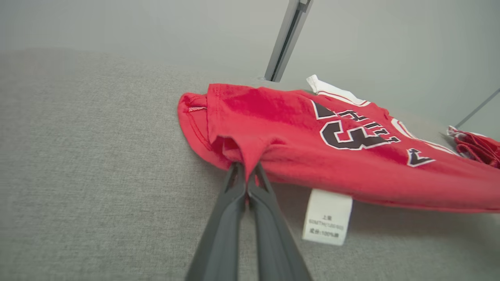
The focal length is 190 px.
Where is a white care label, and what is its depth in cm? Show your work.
Location: (327, 216)
Edges: (322, 243), (332, 193)
Size in pixels = √((332 − 322)² + (243 − 193)²) = 51 px
True size ≈ 3.1 cm
Distance from the camera = focal length × true size ÷ size in pixels = 190 × 3.1 ÷ 51 = 11.5 cm
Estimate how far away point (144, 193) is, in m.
0.157
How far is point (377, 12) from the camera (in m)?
0.582
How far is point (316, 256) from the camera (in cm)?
16.1
